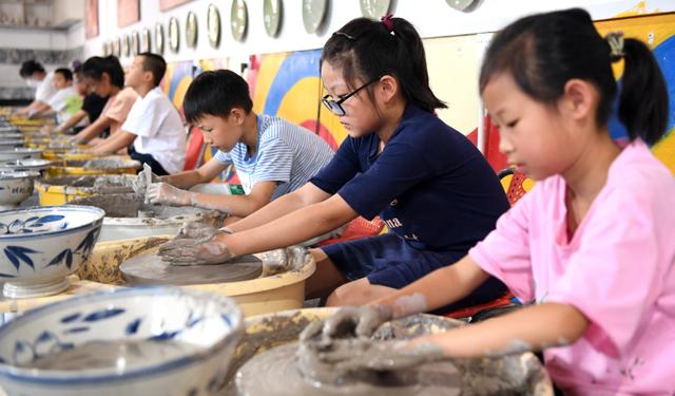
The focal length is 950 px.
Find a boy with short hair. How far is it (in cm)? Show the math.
Location: (240, 146)
Edge pixels: (188, 120), (321, 167)
Size in the image = √((321 - 188)² + (167 - 120)²) = 141 px
Actual size ≈ 35.7 cm
Distance from the camera = focal length × actual size / size in the image = 950 × 35.7 / 141 = 240.5 cm
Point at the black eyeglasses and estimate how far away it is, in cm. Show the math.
Location: (338, 104)
Edge pixels: (328, 108), (381, 77)
Size in the image = √((381 - 328)² + (108 - 77)²) = 61 px
Actual size ≈ 12.4 cm
Distance from the camera = focal length × actual size / size in the image = 950 × 12.4 / 61 = 193.1 cm
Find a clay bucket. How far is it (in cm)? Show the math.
Location: (237, 290)
Edge pixels: (90, 257), (303, 295)
Size in the image = √((303 - 90)² + (295 - 257)²) = 216 px
Actual size ≈ 38.8 cm
Distance from the camera = focal length × actual size / size in the image = 950 × 38.8 / 216 = 170.6 cm
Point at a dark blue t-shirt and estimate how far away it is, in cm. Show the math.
Location: (420, 184)
Edge pixels: (335, 156), (506, 209)
Size in the image = √((506 - 335)² + (209 - 156)²) = 179 px
Actual size ≈ 35.2 cm
Distance from the camera = focal length × actual size / size in the image = 950 × 35.2 / 179 = 186.8 cm
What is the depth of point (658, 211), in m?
1.30
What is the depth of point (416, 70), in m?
1.94
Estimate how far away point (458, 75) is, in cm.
246.4
